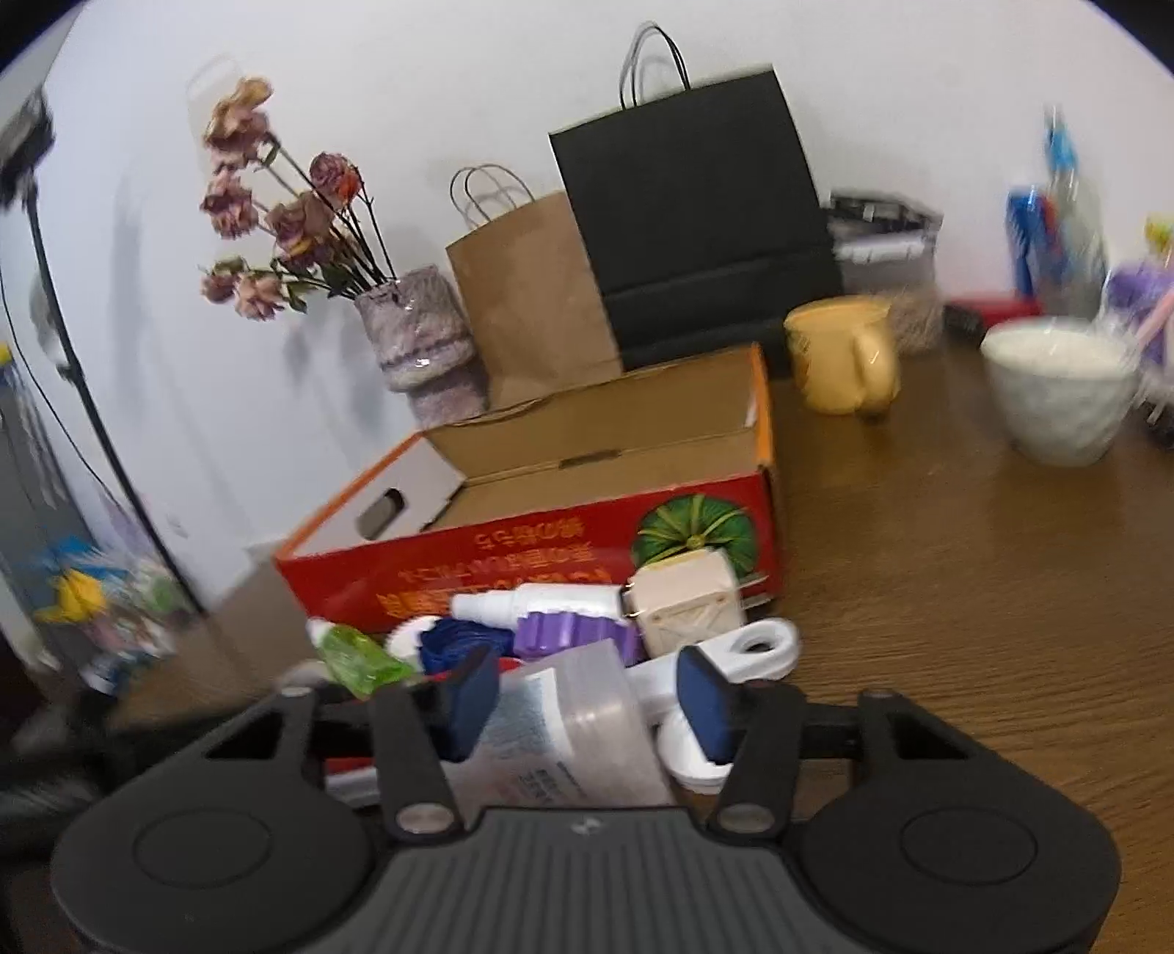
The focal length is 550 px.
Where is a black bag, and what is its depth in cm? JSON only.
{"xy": [698, 213], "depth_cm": 47.5}
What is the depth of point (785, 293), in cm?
48.6
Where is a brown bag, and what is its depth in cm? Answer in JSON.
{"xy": [536, 294], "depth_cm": 61.9}
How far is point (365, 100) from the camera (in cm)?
56.9
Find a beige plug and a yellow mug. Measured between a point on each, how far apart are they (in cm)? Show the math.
Beige plug: pixel (687, 595), depth: about 22.3 cm
Yellow mug: pixel (844, 360), depth: about 38.5 cm
Difference in the image plane: about 22.8 cm
Depth difference = 38.5 - 22.3 = 16.2 cm
Distance = sqrt(difference in the image plane^2 + depth difference^2) = sqrt(22.8^2 + 16.2^2) = 28.0 cm
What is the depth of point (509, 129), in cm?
56.0
